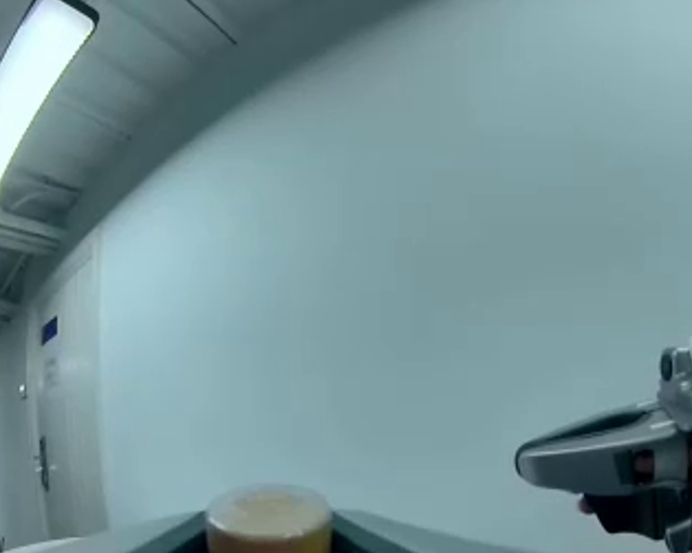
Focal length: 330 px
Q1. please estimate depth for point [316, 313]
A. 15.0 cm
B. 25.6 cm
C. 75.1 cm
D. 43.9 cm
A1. C.

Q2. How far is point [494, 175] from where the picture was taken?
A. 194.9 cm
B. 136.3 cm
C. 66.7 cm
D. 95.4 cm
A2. C.

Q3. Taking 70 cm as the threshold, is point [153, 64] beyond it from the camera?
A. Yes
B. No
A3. A.

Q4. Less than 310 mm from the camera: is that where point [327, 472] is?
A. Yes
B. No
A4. B.

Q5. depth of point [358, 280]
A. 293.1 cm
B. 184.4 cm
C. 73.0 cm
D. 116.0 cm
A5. C.

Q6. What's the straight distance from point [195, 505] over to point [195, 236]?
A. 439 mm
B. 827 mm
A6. B.

